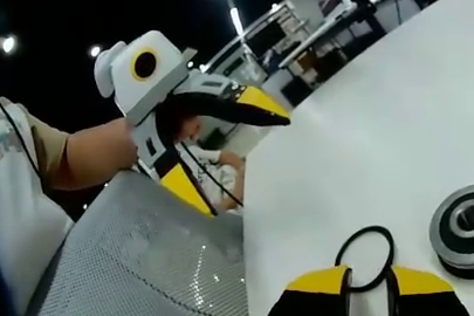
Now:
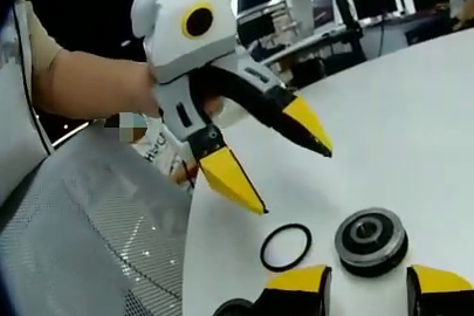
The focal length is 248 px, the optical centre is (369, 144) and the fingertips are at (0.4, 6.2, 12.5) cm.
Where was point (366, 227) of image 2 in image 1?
[469, 215]
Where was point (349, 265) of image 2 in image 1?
[452, 266]
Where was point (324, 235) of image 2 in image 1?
[407, 235]
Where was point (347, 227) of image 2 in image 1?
[442, 219]
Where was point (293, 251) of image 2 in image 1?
[375, 258]
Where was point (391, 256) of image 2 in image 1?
out of view
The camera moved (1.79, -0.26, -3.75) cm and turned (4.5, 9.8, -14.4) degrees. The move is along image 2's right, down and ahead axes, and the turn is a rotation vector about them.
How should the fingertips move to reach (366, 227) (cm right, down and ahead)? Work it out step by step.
In image 1: (469, 215)
Lens distortion: too large to triangulate
Depth by eye ≈ 14.3 cm
Right of the camera ≈ -0.2 cm
Down from the camera ≈ 5.0 cm
Offset = (right, down, depth) - fingertips = (-0.2, 5.0, 14.3) - (0.4, 6.2, 12.5) = (-0.6, -1.2, 1.8) cm
Between the fingers? no
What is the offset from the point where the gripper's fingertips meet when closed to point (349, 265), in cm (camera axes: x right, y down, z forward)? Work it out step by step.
In image 1: (452, 266)
Lens distortion: too large to triangulate
Depth by eye ≈ 13.2 cm
Right of the camera ≈ -1.2 cm
Down from the camera ≈ 7.1 cm
Offset = (right, down, depth) - fingertips = (-1.2, 7.1, 13.2) - (0.4, 6.2, 12.5) = (-1.6, 0.9, 0.7) cm
Between the fingers? maybe
